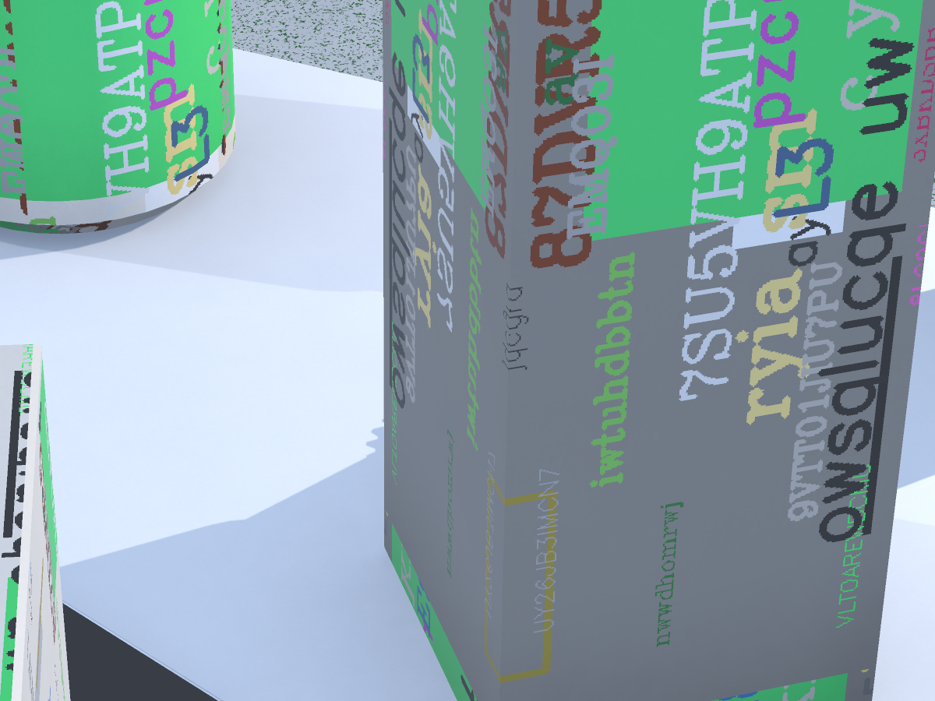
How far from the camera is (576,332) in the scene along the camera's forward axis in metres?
0.467

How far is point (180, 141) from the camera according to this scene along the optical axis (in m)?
0.661

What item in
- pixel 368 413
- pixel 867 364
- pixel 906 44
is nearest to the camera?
pixel 906 44

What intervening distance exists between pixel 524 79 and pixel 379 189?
24.9 centimetres

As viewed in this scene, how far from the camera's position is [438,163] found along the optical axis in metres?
0.487

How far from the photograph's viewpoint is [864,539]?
51.1 cm

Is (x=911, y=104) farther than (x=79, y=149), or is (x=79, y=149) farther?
(x=79, y=149)

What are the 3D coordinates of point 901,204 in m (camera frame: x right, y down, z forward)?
(0.070, -0.023, 0.473)

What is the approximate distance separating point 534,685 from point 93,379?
0.154 m

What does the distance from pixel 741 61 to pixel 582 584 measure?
0.325ft

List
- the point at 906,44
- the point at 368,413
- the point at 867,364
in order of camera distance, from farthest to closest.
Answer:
1. the point at 368,413
2. the point at 867,364
3. the point at 906,44

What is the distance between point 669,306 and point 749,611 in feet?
0.228

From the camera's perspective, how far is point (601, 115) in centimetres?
44.6

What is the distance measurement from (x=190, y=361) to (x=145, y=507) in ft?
0.169

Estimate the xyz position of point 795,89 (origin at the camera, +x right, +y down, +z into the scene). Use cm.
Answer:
(5.1, -4.0, 45.4)

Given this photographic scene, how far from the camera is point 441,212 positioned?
0.491 meters

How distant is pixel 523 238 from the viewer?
0.454 m

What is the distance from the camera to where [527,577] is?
0.492 m

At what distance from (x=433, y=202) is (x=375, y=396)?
0.127 metres

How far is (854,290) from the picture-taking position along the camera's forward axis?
480 millimetres

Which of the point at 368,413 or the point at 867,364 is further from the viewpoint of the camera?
the point at 368,413

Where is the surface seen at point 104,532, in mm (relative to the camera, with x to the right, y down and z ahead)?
(-71, 36, 576)

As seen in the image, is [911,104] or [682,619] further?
[682,619]
